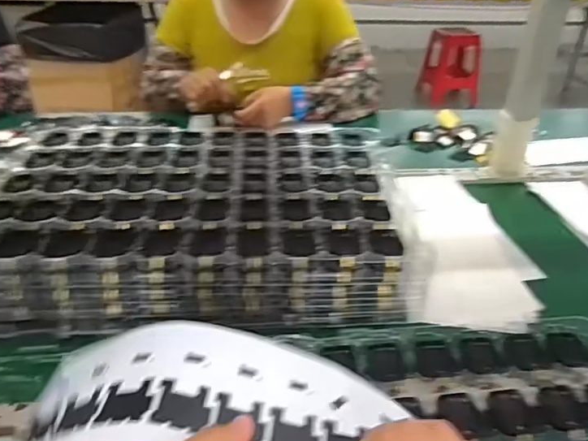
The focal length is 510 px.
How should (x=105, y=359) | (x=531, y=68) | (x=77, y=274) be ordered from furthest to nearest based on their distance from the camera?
(x=531, y=68) > (x=77, y=274) > (x=105, y=359)

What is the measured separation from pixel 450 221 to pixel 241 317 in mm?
380

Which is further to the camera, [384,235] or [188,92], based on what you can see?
[188,92]

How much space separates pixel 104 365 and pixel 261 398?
0.100 metres

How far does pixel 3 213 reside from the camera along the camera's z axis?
54.7 centimetres

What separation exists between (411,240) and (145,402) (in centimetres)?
34.8

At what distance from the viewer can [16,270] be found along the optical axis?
483 millimetres

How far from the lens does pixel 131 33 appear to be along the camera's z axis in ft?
8.439

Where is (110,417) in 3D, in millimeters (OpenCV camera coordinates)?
(-100, 108, 274)

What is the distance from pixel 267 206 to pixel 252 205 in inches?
0.72

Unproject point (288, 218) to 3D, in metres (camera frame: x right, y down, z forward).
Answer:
(-0.006, -0.002, 0.564)

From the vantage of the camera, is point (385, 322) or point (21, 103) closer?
point (385, 322)

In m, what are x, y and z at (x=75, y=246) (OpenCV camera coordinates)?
(-0.215, 0.026, 0.500)

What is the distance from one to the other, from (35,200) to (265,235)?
267mm

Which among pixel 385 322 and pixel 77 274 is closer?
pixel 77 274

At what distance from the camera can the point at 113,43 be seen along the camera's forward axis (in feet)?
8.381

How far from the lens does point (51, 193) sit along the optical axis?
0.590m

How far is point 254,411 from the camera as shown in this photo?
0.293 meters

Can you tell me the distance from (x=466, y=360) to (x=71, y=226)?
42.1 cm

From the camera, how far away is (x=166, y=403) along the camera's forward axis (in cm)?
27.7

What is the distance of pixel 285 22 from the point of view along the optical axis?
1.062 m

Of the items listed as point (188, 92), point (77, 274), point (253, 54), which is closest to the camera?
point (77, 274)

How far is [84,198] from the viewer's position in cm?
58.6
